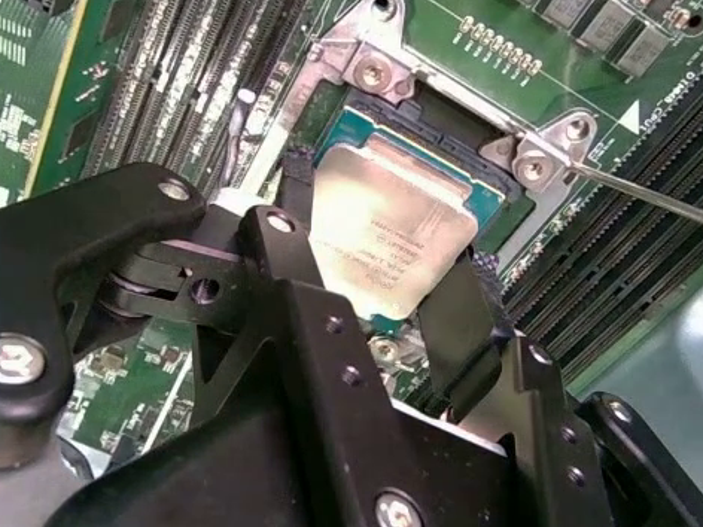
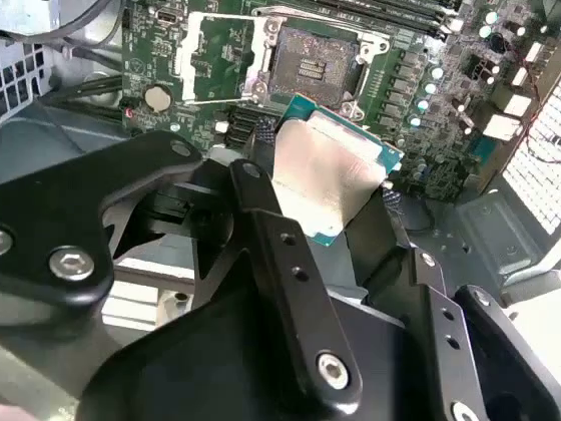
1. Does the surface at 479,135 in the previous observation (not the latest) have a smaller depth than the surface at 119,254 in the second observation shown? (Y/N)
N
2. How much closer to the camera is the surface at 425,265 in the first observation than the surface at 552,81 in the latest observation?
11.8 centimetres
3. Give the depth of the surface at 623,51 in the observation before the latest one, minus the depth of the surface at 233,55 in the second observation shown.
-16.8 centimetres
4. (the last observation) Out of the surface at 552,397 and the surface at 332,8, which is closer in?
the surface at 552,397
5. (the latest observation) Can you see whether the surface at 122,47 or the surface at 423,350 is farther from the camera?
the surface at 122,47
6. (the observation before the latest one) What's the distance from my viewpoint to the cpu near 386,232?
14.9 centimetres
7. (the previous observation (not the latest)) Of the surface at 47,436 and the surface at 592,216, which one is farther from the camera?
the surface at 592,216
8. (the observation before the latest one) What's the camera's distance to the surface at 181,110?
14.6 centimetres
